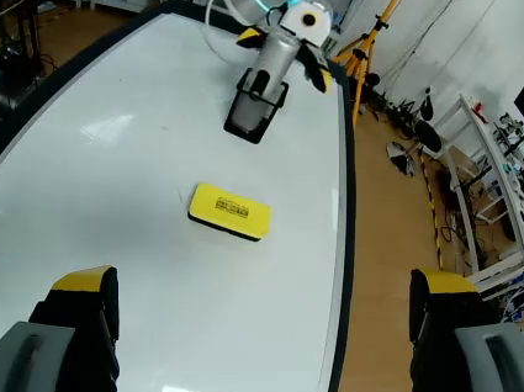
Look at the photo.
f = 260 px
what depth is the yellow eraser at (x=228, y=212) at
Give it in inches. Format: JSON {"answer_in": 13}
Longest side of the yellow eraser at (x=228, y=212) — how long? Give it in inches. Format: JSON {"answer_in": 4}
